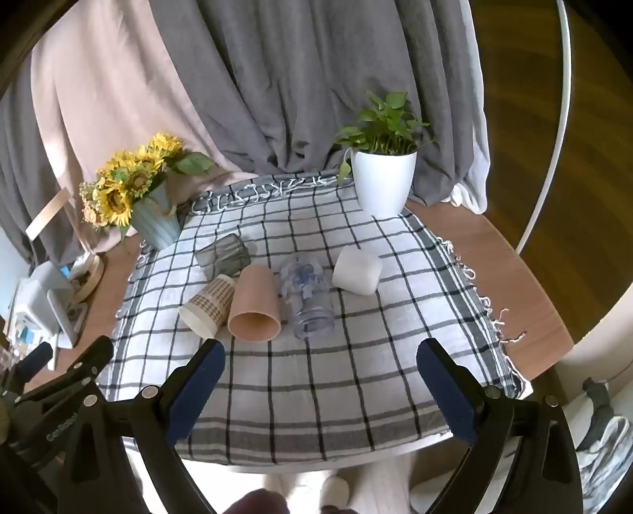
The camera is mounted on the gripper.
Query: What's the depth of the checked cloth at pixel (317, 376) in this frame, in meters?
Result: 0.304m from the camera.
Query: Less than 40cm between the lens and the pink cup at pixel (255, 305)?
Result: yes
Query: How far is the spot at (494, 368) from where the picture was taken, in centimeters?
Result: The camera is 26.5cm from the spot at (494, 368).
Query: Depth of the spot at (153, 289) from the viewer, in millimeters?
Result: 438mm or so.
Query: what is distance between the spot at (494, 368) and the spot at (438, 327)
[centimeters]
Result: 11.3cm
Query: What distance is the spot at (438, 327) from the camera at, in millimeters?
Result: The depth is 329mm.
